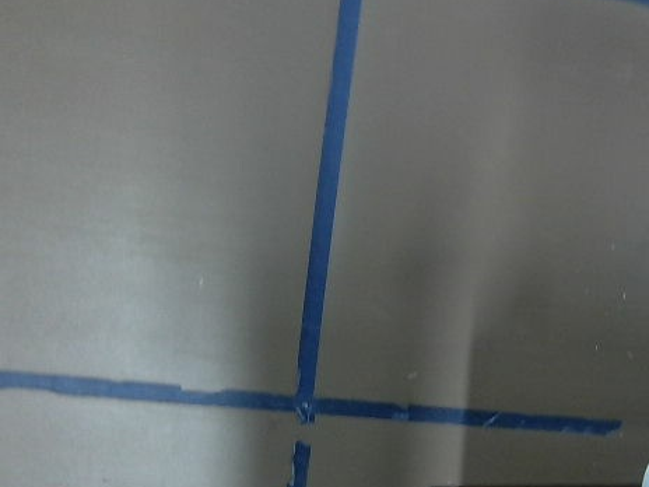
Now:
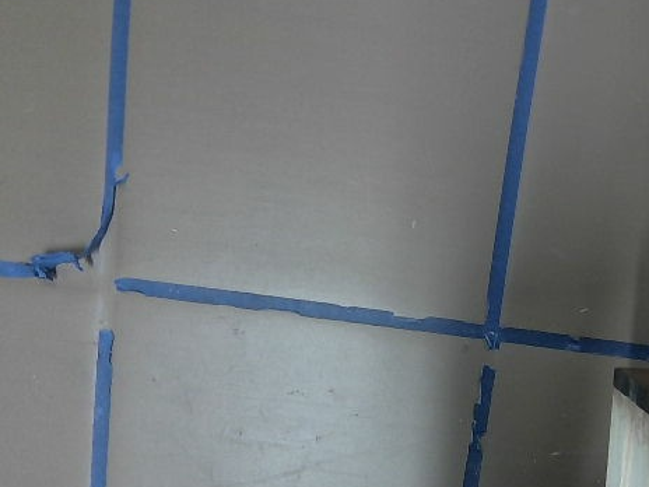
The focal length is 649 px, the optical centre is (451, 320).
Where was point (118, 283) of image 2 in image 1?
out of view
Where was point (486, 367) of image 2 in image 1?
[299, 443]
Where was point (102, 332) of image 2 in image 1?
out of view
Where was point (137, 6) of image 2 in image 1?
out of view
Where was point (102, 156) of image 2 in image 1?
out of view
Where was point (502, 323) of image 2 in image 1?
[317, 394]
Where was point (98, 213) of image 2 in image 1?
out of view
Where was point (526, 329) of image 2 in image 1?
[346, 399]
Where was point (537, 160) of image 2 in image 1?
[353, 205]
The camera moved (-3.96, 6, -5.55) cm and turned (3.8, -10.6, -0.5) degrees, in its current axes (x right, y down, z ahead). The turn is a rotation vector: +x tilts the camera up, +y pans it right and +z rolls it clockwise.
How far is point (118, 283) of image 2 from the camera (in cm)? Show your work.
Same point in image 1: out of view, so can't triangulate
Estimated depth ≈ 40.2 cm
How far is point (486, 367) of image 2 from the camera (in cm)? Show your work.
Same point in image 1: (299, 443)
Lens distortion: small
Corrected for the turn = (299, 443) rotated by (-3.8, 10.6, 0.5) degrees = (419, 484)
Parallax in y = 484 − 367 = 117 px
Pixels from centre = 484 − 320 = 164 px
Depth = (focal length × move down − pixels from centre × move ahead) ÷ parallax = (649 × 6 − 164 × (-5.55)) ÷ 117 = (3894 − (-910.2)) ÷ 117 = 4804.2 ÷ 117 = 41.1 cm
